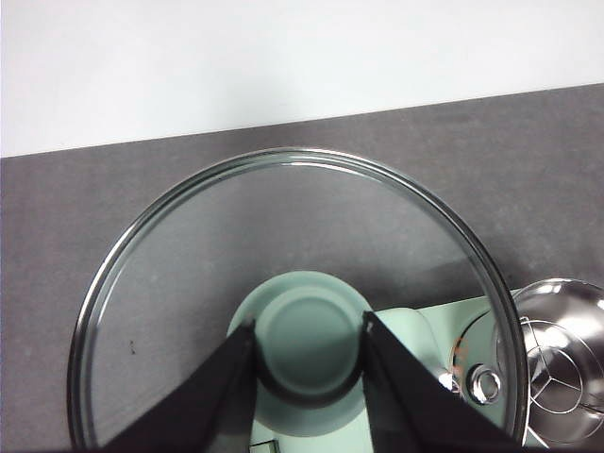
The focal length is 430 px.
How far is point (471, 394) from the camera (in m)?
0.37
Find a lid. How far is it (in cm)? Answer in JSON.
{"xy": [376, 243], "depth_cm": 55.4}
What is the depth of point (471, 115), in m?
0.66
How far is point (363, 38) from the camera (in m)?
0.53
